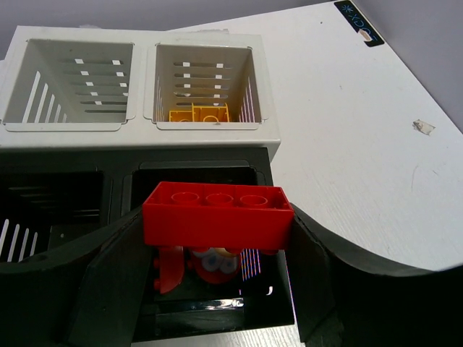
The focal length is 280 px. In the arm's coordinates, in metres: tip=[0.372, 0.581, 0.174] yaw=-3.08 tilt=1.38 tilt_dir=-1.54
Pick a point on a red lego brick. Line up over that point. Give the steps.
Red lego brick: pixel (215, 215)
Where the gripper would land: (219, 209)
Offset right in the picture ≈ -0.004 m
Offset up in the picture ≈ -0.014 m
Picture right, in the arm's axes = (cos(yaw), sin(yaw)) = (cos(-3.08), sin(-3.08)) = (-0.998, -0.062)
Picture up, in the arm's axes = (-sin(yaw), cos(yaw)) = (0.062, -0.998)
Move = offset right × picture right + offset up × picture up = -0.004 × (-0.998, -0.062) + (-0.014) × (0.062, -0.998) = (0.003, 0.014) m
Target = tip + move = (0.372, 0.581) + (0.003, 0.014) = (0.375, 0.595) m
Distance to move = √(0.003² + 0.014²) = 0.014 m
Lined up before moving (within 0.02 m)? 0.014 < 0.02, so yes
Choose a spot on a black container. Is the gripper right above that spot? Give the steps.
Black container: pixel (119, 195)
Where the gripper would land: (219, 209)
Offset right in the picture ≈ -0.056 m
Offset up in the picture ≈ 0.011 m
Picture right, in the arm's axes = (cos(yaw), sin(yaw)) = (cos(-3.08), sin(-3.08)) = (-0.998, -0.062)
Picture up, in the arm's axes = (-sin(yaw), cos(yaw)) = (0.062, -0.998)
Move = offset right × picture right + offset up × picture up = -0.056 × (-0.998, -0.062) + 0.011 × (0.062, -0.998) = (0.057, -0.008) m
Target = tip + move = (0.372, 0.581) + (0.057, -0.008) = (0.429, 0.573) m
Distance to move = √(0.057² + (-0.008)²) = 0.058 m
Lined up (within 0.02 m)? 0.058 ≥ 0.02, so no
